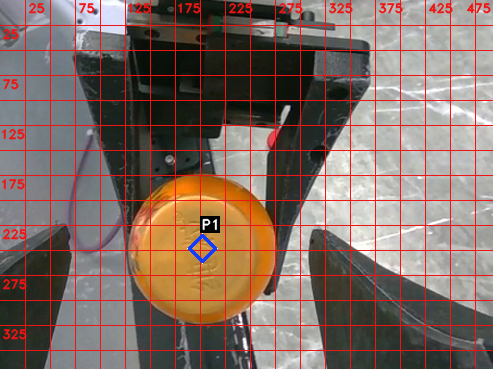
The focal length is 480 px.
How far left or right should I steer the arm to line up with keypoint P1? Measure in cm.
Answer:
0.5 centimetres right.
